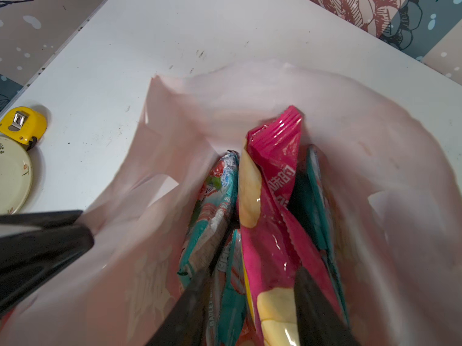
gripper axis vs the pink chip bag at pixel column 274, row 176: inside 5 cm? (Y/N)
Y
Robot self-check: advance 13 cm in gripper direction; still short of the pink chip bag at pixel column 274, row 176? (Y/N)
N
